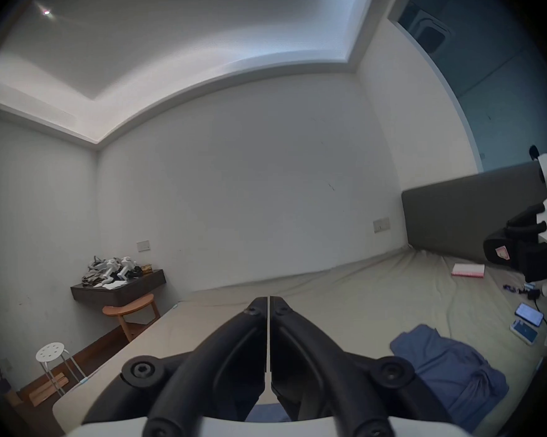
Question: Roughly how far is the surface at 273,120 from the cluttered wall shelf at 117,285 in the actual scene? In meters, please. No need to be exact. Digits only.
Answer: 1.8

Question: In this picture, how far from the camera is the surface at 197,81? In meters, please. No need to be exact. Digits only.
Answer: 1.3

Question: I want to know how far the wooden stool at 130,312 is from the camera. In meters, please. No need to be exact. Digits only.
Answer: 0.8

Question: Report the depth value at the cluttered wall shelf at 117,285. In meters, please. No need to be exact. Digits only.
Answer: 0.9

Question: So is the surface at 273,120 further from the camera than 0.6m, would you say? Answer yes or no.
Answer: yes

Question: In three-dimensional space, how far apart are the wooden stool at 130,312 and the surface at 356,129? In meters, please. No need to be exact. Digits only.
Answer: 2.3

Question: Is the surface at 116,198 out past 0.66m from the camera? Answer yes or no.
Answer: yes

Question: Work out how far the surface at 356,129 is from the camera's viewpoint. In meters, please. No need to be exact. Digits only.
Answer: 1.4

